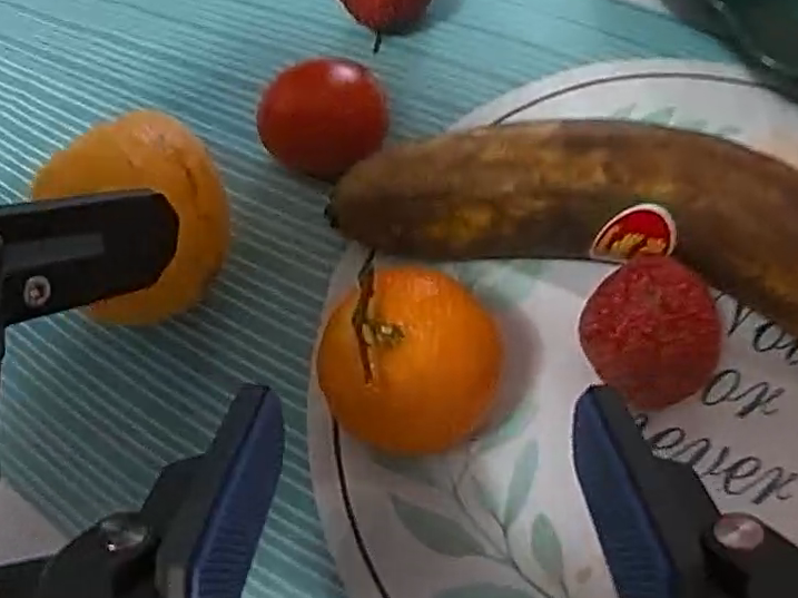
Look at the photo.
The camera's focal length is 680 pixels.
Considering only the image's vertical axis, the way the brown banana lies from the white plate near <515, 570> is up.
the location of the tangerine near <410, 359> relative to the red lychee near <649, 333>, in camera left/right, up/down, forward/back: 5 centimetres left, 0 centimetres down and 0 centimetres back
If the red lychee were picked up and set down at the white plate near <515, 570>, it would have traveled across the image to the left.
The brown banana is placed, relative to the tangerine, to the right in this shot.
